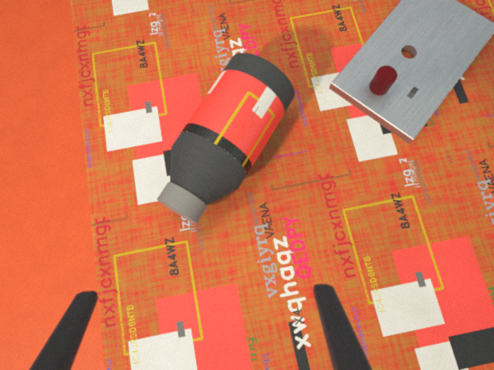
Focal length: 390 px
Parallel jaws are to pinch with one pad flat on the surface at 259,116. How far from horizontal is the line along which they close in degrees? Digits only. 50
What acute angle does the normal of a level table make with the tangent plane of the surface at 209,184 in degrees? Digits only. 43
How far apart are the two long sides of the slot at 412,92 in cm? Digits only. 0.4
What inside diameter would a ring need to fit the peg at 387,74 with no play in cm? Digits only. 1.4
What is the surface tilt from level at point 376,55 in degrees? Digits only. 0
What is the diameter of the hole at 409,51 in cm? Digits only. 1.2
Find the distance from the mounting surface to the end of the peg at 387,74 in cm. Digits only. 1.7
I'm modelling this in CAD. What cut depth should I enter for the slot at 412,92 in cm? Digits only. 0.7
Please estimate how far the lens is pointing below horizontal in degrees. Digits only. 75
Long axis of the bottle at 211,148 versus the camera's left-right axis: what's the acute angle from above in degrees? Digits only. 60
